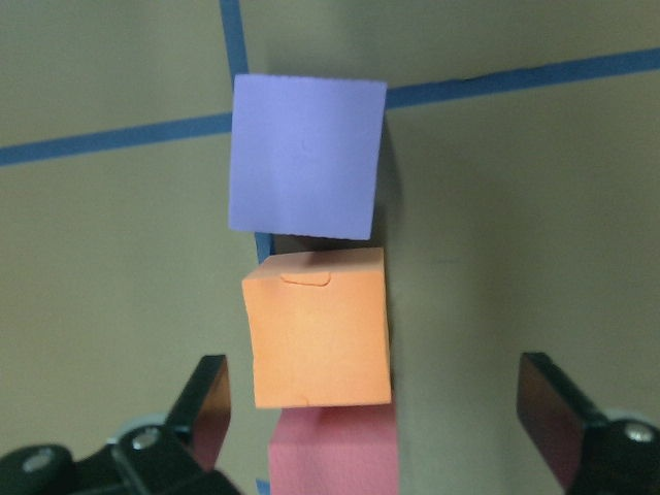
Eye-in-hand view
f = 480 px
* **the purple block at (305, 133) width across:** 5.5 cm
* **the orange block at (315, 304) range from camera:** 19.4 cm
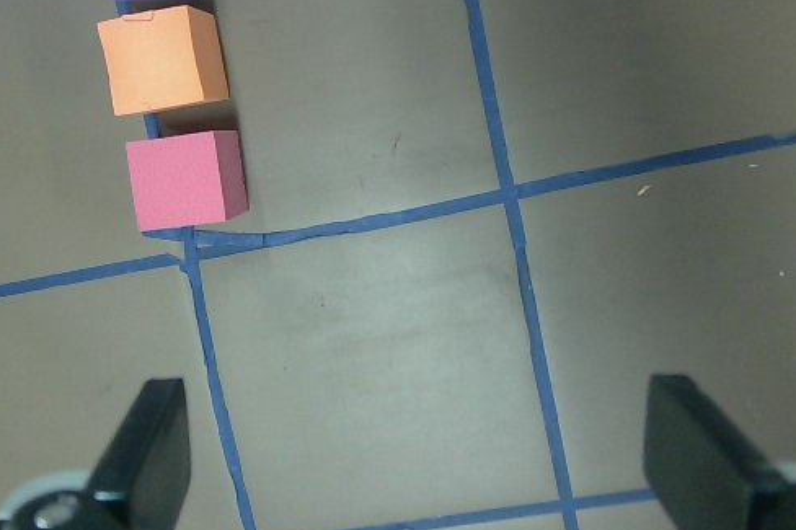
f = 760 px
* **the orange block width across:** 7.3 cm
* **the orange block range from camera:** 48.0 cm
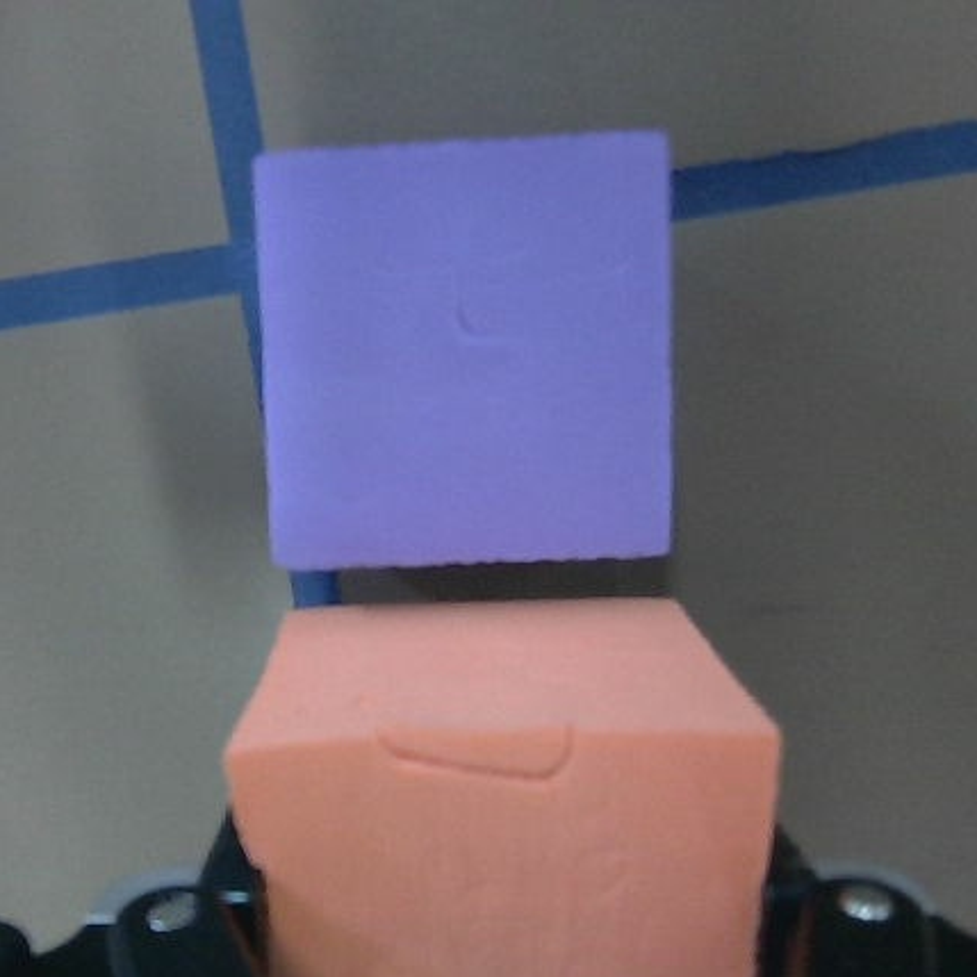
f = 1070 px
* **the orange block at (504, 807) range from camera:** 10.7 cm
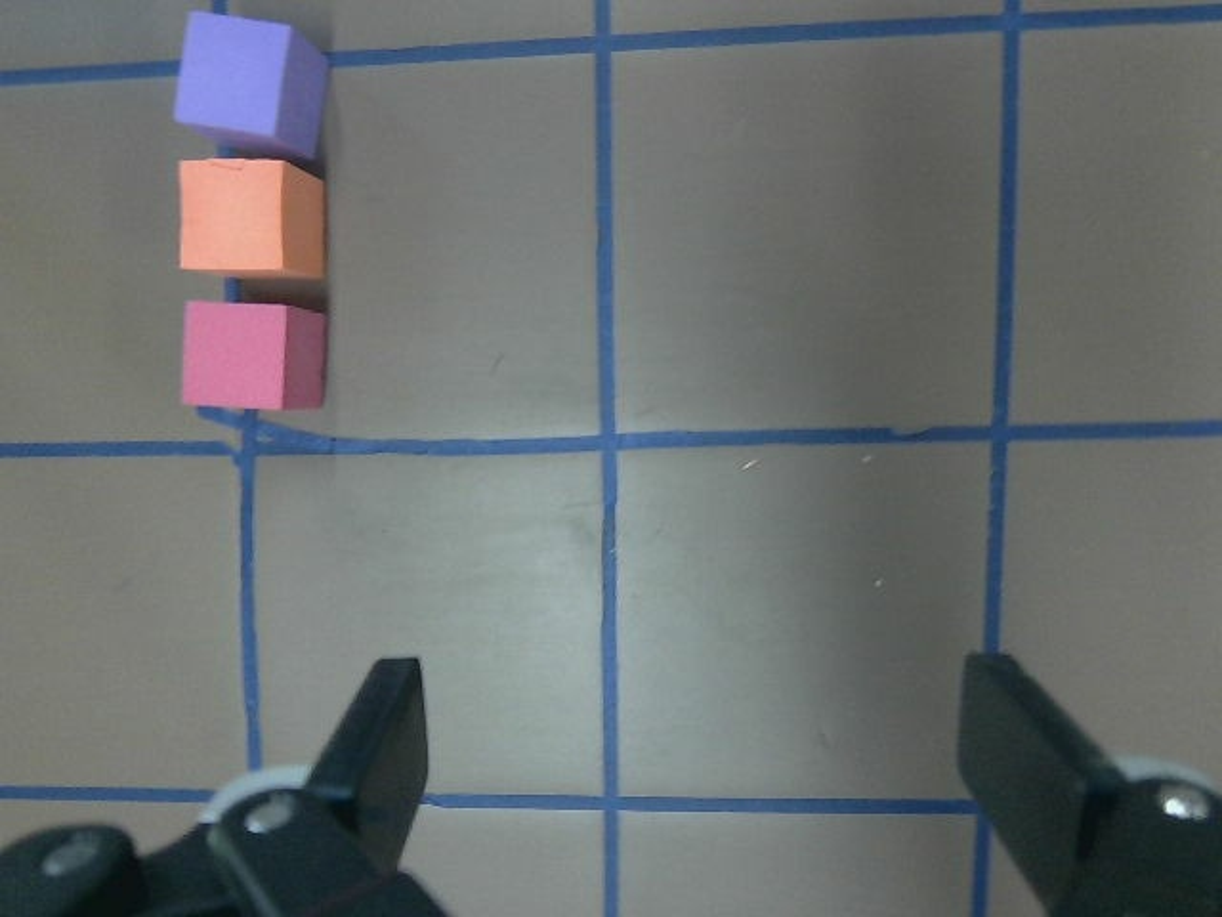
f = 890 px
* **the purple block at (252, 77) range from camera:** 48.8 cm
